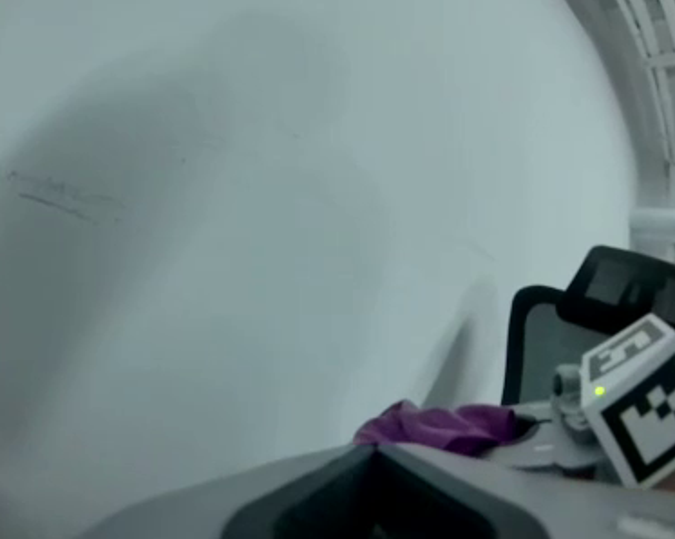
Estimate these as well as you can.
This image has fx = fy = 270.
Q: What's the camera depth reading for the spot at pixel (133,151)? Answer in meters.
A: 0.345
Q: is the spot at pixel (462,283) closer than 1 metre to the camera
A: Yes
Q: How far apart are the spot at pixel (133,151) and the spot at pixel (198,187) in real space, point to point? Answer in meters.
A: 0.112
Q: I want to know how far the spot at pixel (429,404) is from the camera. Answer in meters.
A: 0.632
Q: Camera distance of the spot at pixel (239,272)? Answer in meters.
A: 0.429
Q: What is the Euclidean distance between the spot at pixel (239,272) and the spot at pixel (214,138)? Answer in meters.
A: 0.216
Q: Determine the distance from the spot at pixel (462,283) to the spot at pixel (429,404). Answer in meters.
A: 0.336
